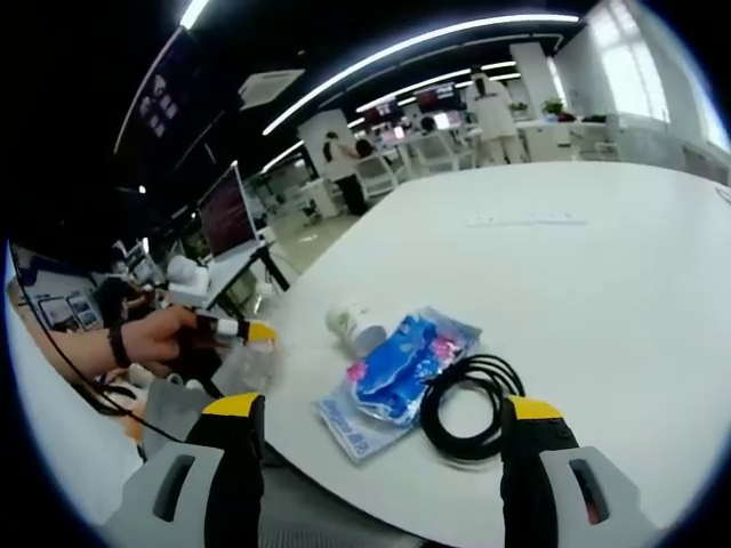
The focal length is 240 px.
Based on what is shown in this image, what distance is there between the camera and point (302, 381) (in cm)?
35.4

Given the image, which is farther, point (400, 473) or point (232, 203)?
point (232, 203)

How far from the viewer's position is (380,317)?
0.408 metres

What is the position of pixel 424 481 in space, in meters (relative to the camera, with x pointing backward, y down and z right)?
(-0.175, 0.194, 0.047)

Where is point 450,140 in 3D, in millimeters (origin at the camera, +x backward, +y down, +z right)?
(-2257, -1584, 825)

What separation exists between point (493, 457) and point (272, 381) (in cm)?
36.5

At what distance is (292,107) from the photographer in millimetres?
3251

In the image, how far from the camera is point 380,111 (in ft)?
9.615

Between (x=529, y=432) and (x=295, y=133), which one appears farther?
(x=295, y=133)

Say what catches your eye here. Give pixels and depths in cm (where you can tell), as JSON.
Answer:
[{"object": "monitor", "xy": [226, 211], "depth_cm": 60.0}, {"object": "bottle", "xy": [364, 333], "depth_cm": 32.1}, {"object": "cable", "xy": [473, 405]}]

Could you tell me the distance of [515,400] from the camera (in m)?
0.088

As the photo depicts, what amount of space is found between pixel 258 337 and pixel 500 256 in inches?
17.33

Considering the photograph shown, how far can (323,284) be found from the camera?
59.5cm

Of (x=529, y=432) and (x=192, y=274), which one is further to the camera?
(x=192, y=274)

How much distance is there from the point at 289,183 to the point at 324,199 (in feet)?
4.065

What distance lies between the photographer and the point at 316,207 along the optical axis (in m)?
3.983

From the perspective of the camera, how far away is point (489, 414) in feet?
0.676

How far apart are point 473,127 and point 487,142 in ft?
2.078
